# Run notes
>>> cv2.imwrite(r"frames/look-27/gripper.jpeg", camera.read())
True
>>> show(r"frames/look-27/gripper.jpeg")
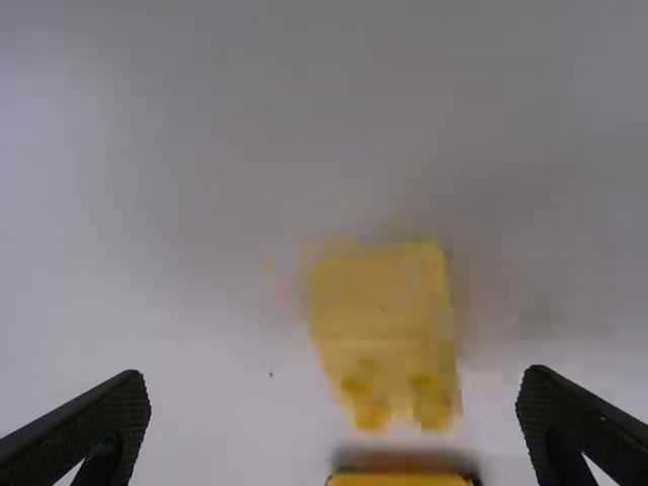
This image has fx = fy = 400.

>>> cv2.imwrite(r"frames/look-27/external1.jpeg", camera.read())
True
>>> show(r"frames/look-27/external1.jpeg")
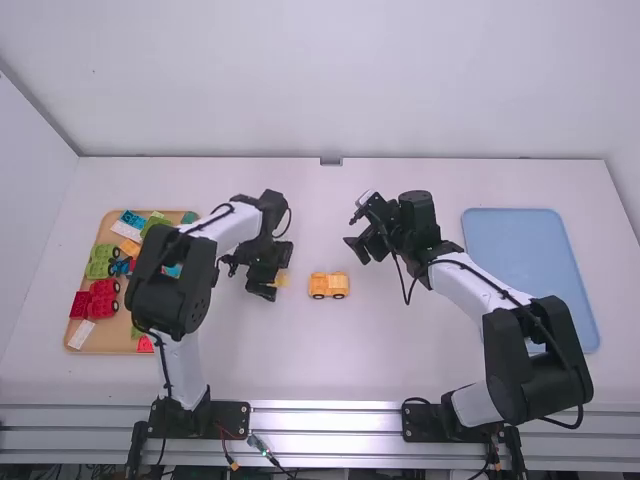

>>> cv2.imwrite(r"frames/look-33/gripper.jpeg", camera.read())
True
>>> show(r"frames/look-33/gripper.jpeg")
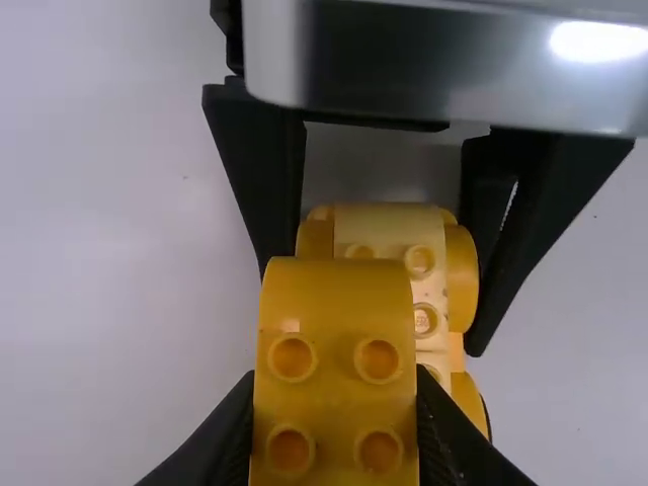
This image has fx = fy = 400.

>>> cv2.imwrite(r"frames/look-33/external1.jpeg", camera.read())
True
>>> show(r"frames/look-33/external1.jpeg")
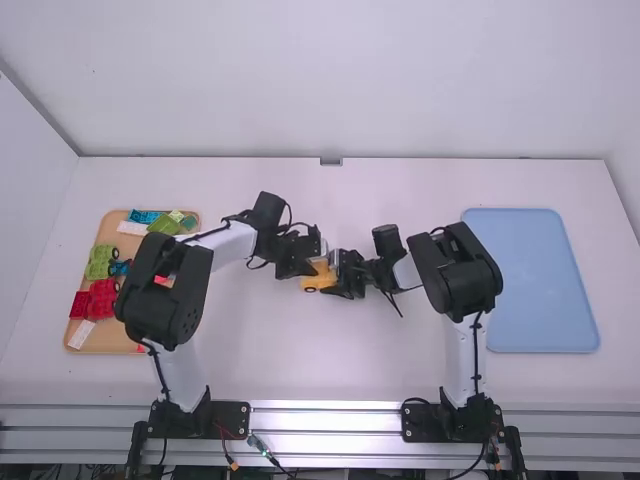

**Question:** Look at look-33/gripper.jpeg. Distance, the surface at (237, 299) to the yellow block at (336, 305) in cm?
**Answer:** about 7.6 centimetres

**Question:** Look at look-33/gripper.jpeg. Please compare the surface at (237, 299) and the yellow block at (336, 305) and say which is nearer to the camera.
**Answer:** the yellow block at (336, 305)

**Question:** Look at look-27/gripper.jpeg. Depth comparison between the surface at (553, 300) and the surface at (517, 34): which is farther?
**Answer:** the surface at (553, 300)

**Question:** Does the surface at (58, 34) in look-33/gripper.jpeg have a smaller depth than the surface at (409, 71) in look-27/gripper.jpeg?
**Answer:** no

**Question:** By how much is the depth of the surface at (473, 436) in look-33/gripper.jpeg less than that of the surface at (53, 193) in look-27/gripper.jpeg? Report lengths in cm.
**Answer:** 4.5 centimetres

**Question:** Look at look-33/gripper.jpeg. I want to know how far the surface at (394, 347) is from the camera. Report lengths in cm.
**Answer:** about 7.7 centimetres

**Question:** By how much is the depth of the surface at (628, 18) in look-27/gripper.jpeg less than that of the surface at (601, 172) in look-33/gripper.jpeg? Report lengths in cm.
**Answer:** 2.9 centimetres

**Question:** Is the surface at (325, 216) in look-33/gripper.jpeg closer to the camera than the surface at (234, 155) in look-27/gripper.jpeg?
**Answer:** no

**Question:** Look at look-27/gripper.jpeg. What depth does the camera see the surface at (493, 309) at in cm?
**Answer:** about 10.6 centimetres

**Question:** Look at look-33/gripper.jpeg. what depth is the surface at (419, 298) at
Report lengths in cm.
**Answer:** about 10.8 centimetres

